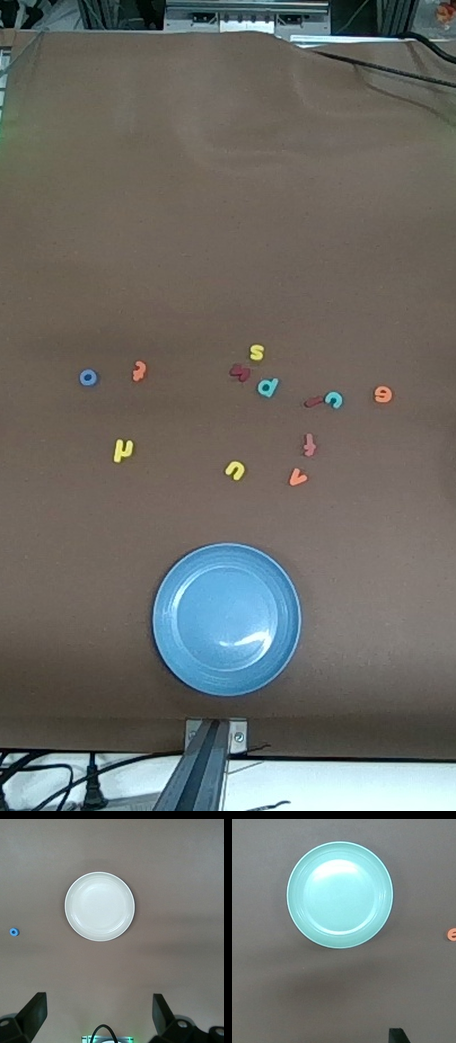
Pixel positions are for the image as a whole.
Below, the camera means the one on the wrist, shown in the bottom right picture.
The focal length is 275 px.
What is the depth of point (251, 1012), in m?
0.568
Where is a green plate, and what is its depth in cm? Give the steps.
Pixel: (339, 895)
Opposite edges: (339, 841), (339, 948)
Size in pixels = 948 - 841 = 107 px
True size: about 19.7 cm
Distance from the camera = focal length * true size / size in pixels = 275 * 19.7 / 107 = 50.6 cm
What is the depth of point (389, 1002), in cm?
56.8
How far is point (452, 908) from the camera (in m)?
0.538
